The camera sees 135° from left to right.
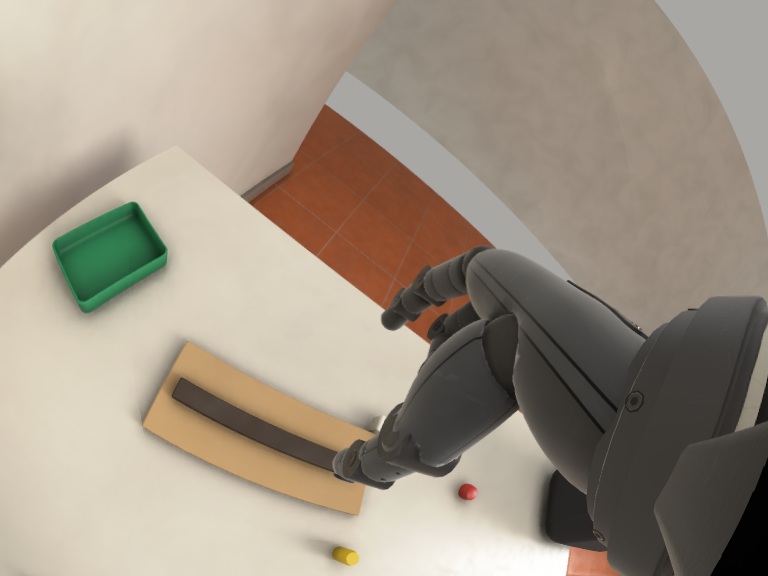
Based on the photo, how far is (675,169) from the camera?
2.444m

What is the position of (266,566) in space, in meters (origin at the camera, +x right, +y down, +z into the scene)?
(-0.124, 0.293, 0.237)

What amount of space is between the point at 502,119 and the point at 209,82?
10.419ft

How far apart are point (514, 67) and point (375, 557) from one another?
362.9cm

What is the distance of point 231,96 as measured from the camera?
2.275 feet

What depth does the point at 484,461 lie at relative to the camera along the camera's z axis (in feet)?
1.576

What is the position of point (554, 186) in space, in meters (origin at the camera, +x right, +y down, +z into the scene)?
(1.928, -1.148, 3.207)

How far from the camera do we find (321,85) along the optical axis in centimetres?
116.0

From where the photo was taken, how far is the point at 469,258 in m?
0.135

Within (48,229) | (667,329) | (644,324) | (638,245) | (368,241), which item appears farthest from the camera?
(644,324)

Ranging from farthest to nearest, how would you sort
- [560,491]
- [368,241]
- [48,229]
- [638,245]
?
[638,245], [368,241], [560,491], [48,229]

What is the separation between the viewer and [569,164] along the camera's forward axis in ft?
9.781

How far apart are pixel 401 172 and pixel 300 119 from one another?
4.227 feet

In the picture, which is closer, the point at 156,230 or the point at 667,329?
the point at 667,329

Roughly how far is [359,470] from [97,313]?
34.8 centimetres

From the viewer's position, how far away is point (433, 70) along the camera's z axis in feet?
9.297

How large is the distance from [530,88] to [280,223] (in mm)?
2854

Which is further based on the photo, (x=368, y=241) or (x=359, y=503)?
(x=368, y=241)

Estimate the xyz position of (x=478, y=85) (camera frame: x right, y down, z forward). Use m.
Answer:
(0.971, -2.082, 2.796)

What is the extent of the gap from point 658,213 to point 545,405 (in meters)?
4.376

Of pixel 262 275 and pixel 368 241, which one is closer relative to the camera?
pixel 262 275

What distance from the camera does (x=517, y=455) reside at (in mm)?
532

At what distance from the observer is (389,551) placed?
0.317 metres
